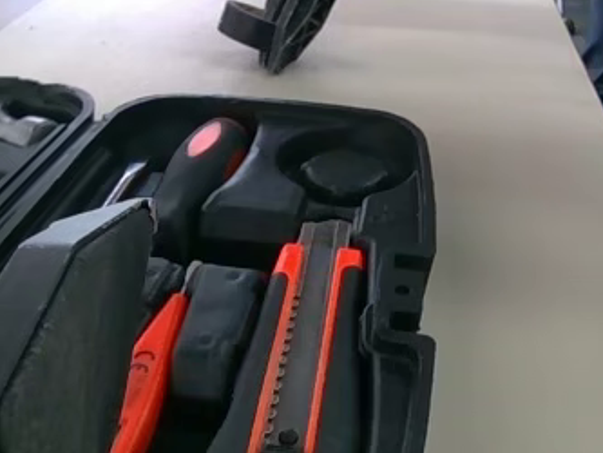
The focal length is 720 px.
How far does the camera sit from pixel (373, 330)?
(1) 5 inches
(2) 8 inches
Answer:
2
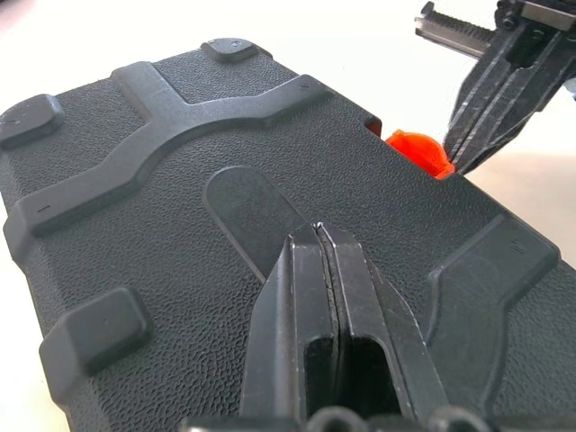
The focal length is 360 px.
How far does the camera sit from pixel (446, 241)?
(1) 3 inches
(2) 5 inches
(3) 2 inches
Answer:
2
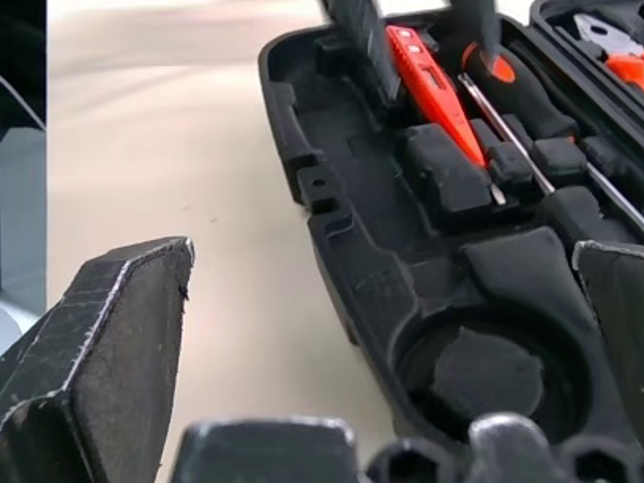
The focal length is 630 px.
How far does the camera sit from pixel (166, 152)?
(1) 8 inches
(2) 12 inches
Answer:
2
